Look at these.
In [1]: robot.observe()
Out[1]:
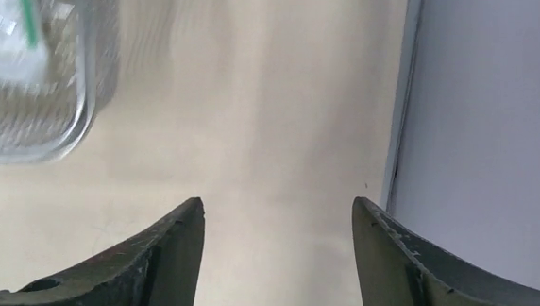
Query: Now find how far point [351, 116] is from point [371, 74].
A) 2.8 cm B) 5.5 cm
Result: A
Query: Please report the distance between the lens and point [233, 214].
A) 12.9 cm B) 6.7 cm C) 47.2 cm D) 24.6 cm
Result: D
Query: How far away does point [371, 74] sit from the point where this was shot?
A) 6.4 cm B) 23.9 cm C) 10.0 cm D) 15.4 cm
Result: B
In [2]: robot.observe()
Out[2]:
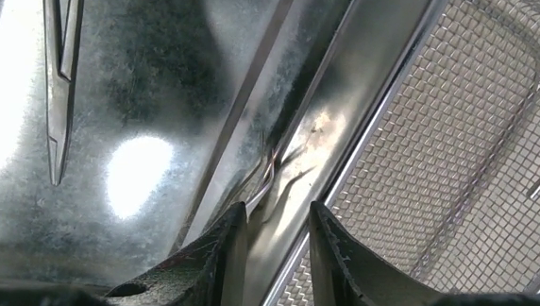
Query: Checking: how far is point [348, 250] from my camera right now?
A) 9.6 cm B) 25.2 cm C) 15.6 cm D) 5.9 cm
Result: A
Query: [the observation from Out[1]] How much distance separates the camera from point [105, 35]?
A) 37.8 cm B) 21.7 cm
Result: B
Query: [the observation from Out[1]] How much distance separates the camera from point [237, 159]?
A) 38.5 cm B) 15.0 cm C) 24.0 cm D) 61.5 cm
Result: C
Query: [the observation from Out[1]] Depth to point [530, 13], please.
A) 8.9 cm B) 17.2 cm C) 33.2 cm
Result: B
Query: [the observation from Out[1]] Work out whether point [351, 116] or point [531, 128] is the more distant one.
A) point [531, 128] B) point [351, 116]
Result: B
